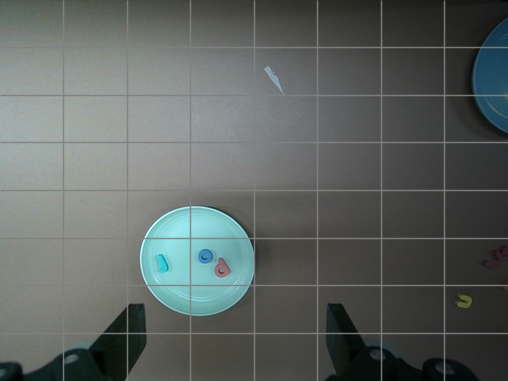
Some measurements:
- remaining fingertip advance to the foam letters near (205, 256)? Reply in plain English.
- 38 centimeters more.
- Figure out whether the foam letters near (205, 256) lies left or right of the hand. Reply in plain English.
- It's left for the foam letters near (205, 256).
